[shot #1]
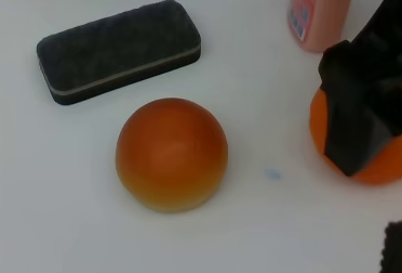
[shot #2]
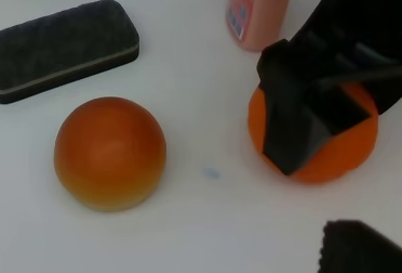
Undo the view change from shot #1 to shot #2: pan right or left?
left
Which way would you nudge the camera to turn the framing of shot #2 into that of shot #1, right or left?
left
